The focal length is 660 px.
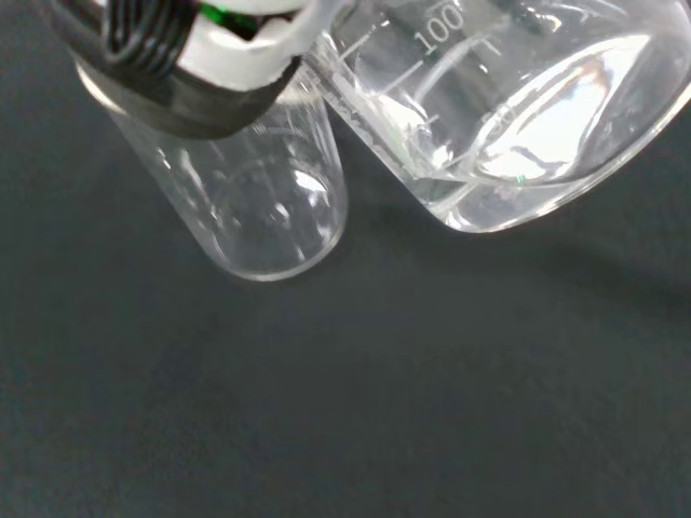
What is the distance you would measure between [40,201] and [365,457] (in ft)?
0.624

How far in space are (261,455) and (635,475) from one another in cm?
12.2

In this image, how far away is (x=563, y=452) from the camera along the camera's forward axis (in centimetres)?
21.7

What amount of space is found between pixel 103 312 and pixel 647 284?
209 millimetres

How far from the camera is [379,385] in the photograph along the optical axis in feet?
0.776

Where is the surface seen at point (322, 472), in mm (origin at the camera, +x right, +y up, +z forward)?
(-9, -72, 225)

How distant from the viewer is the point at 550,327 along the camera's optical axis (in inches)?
9.37

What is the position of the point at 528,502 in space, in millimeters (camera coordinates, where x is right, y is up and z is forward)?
(57, -77, 211)

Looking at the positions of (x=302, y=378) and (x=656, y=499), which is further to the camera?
(x=302, y=378)

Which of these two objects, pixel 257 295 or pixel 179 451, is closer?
pixel 179 451

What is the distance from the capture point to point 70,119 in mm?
326

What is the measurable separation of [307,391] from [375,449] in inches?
1.28

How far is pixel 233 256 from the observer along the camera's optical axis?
0.269m

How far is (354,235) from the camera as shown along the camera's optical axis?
26.9 centimetres

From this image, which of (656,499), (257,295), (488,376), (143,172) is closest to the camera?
(656,499)

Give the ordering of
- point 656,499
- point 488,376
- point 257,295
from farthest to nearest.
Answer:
point 257,295 > point 488,376 > point 656,499

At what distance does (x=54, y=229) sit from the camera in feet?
0.963

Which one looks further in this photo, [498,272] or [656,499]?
[498,272]

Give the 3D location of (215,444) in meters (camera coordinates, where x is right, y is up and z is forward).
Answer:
(-0.047, -0.065, 0.235)

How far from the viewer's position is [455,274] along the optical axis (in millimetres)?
254

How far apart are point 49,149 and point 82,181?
3.0cm

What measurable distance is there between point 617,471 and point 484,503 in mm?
43

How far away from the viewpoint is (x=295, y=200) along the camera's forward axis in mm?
264
